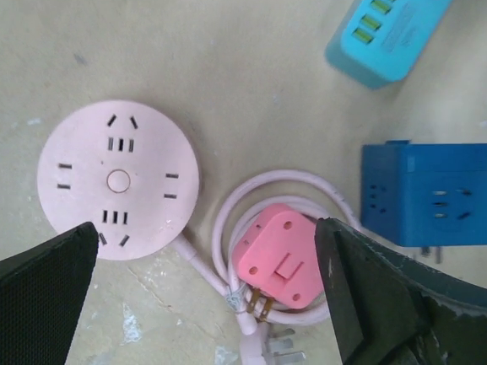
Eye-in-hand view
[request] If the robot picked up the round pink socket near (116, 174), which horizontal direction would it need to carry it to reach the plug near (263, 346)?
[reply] right
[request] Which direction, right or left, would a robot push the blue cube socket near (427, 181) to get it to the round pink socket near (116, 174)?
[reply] left
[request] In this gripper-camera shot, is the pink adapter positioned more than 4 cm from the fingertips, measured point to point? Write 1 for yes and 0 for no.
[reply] 1
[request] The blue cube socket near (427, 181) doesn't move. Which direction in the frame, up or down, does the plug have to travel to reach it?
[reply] up
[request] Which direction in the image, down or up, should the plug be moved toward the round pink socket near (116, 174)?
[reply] up
